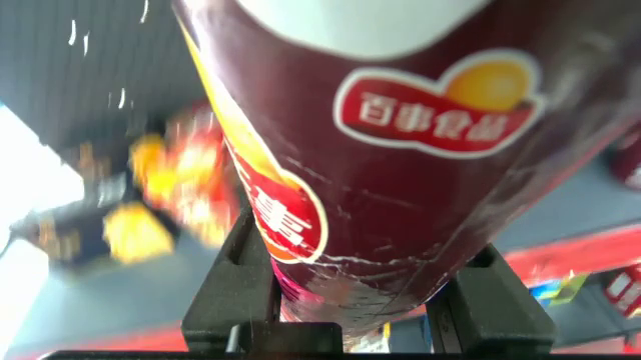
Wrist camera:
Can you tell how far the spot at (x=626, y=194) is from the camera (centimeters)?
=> 34.1 centimeters.
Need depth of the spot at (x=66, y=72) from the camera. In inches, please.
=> 15.8 inches.
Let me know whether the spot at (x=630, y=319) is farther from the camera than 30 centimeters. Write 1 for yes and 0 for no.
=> 1
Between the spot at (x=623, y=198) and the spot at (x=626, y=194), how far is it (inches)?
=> 0.3 inches.
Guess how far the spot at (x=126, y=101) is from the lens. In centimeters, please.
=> 43.7 centimeters.
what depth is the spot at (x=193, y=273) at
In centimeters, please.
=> 40.5 centimeters.
